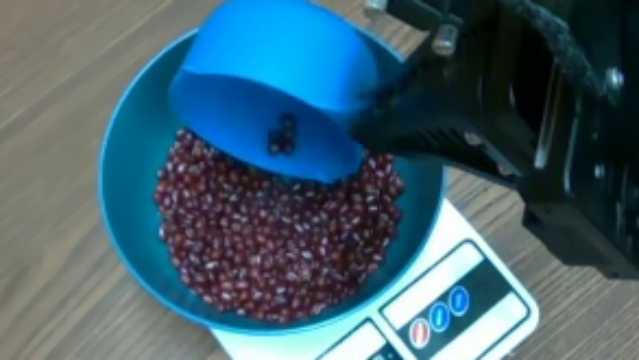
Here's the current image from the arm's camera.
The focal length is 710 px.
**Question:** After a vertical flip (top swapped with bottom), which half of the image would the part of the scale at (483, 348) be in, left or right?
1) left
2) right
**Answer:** 2)

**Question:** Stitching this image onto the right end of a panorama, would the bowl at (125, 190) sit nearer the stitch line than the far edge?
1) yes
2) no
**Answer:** 1)

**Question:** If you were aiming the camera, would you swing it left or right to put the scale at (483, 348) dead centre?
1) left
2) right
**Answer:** 2)

